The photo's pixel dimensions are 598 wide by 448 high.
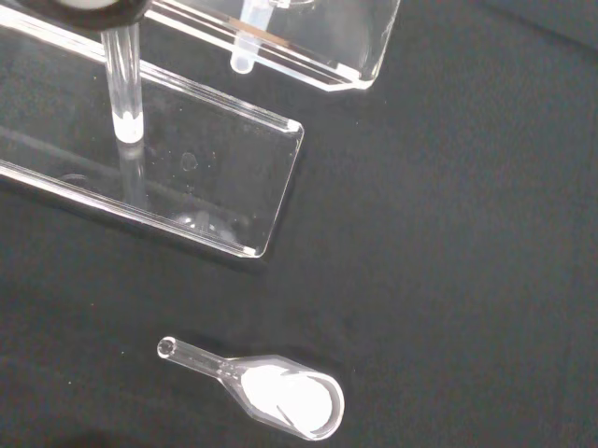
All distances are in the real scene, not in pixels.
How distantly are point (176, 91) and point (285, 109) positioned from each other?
7.1 cm

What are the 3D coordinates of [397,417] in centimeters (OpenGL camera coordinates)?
(5.7, -11.4, -33.9)

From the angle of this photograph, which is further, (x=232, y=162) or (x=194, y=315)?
(x=232, y=162)

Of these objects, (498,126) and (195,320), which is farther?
(498,126)

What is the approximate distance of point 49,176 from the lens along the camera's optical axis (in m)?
0.328

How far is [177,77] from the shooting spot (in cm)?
36.6

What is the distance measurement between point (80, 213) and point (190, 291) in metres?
0.077

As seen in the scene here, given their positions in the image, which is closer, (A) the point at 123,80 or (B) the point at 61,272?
(A) the point at 123,80

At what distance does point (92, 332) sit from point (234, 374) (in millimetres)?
80

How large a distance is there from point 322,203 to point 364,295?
0.210ft

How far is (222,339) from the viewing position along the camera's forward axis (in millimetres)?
327

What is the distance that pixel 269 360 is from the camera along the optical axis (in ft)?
1.063

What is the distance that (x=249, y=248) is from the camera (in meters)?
0.345

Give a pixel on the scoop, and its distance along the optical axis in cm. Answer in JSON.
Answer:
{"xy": [280, 399], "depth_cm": 31.9}

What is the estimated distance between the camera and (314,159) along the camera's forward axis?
375 millimetres

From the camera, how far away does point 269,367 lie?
1.055 ft

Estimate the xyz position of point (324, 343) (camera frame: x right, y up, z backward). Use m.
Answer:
(0.014, -0.071, -0.340)

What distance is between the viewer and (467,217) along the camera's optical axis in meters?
0.390
